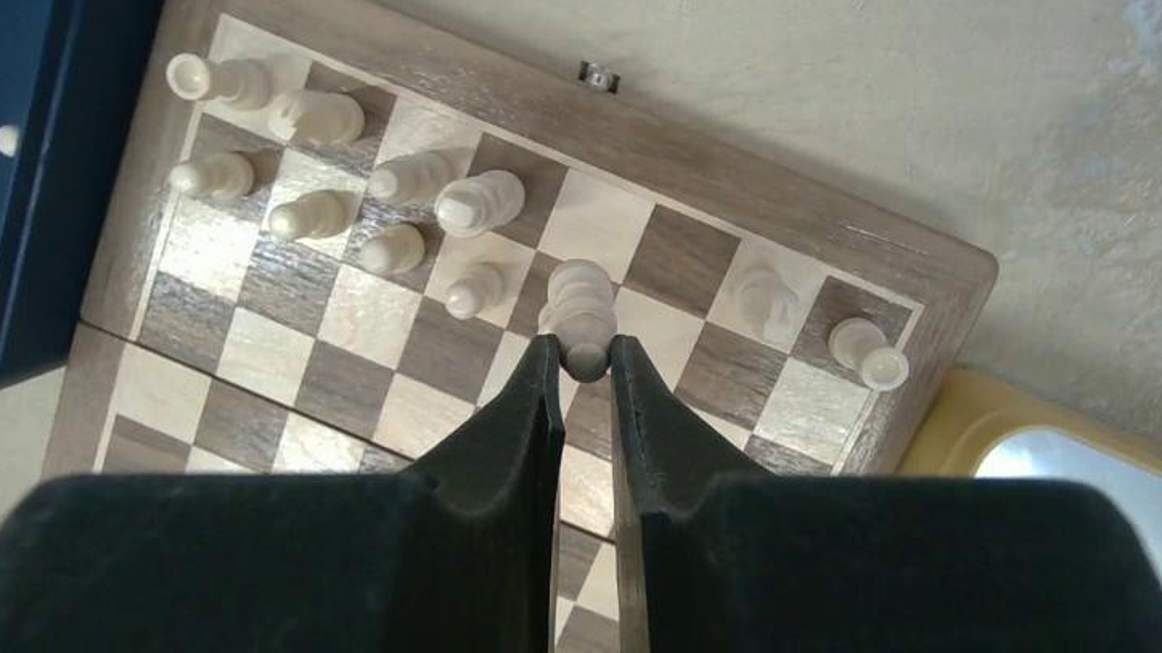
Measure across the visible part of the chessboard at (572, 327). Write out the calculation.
Actual size ≈ 28.8 cm
Endpoints: (113, 200), (917, 423)
Size in pixels = √((917 − 113)² + (423 − 200)²) = 834 px
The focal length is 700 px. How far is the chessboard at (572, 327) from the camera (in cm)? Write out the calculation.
Distance from the camera = focal length × actual size ÷ size in pixels = 700 × 28.8 ÷ 834 = 24.2 cm
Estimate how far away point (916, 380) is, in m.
0.23
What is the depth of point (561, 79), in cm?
22.4
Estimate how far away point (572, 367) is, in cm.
14.2
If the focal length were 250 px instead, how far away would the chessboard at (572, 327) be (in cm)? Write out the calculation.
Distance from the camera = focal length × actual size ÷ size in pixels = 250 × 28.8 ÷ 834 = 8.6 cm
